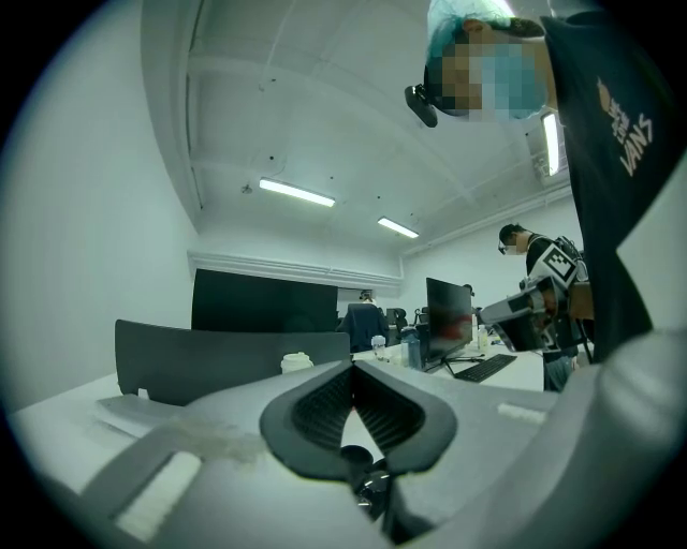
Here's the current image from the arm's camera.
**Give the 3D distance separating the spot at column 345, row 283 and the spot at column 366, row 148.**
2.75 m

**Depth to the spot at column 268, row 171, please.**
2.31 m

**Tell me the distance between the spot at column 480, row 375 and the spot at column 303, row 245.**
3.56 m

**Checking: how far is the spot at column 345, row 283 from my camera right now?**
3.80 m

